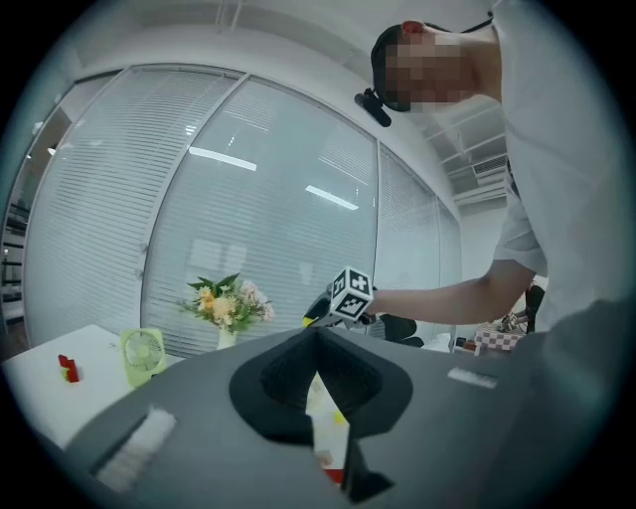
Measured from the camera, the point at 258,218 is 0.595 m away.
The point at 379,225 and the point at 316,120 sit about 0.782 m from each other.
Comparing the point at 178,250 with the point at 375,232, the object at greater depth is the point at 375,232.
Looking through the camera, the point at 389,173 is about 1.037 m away.
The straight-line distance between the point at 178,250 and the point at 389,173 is 1.381 m.
